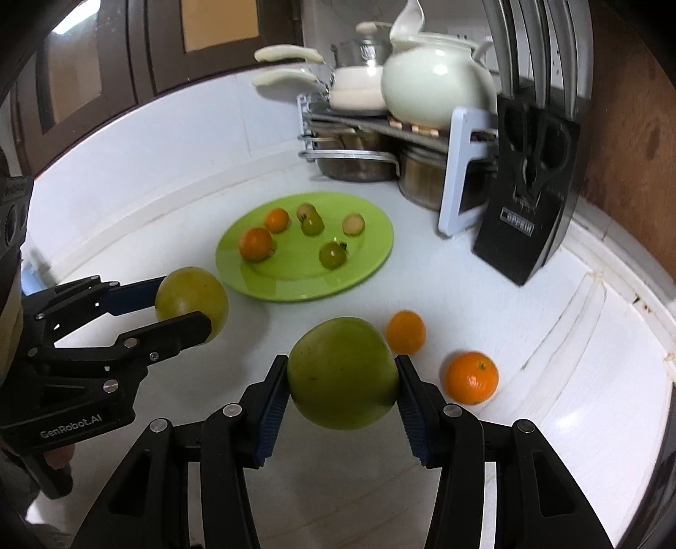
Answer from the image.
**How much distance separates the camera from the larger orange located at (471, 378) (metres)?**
0.157 metres

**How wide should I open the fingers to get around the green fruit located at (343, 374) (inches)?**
1.7 inches

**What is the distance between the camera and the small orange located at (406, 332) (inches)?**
7.7 inches

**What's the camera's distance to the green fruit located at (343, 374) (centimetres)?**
8.9 centimetres

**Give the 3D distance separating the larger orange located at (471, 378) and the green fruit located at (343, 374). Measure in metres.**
0.117 metres

